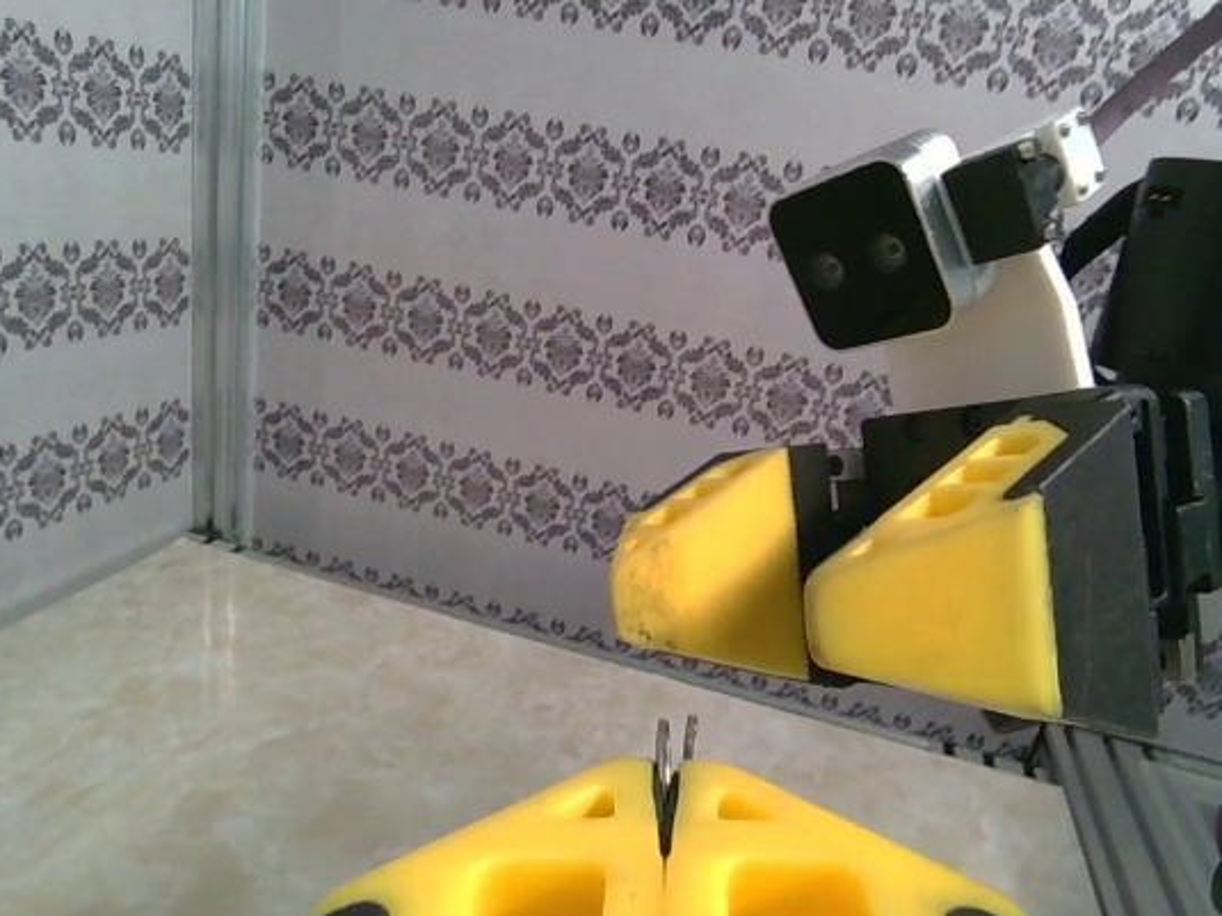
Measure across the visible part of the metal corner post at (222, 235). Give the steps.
Actual size ≈ 4.7 cm
Endpoints: (195, 235), (256, 236)
Size in the image = √((256 - 195)² + (236 - 235)²) = 61 px
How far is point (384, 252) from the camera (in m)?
0.720
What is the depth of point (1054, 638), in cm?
13.8
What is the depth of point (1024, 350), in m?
0.207
